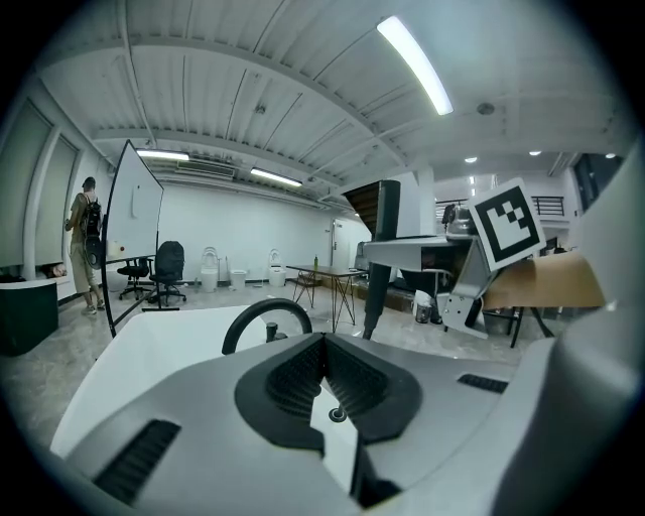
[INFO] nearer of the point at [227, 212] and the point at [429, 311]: the point at [429, 311]
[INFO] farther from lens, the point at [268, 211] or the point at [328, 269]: the point at [268, 211]
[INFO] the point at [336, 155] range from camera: 2.8 metres
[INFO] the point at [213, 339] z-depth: 0.6 metres
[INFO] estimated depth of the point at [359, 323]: 2.1 metres
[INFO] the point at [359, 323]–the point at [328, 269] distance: 0.9 metres
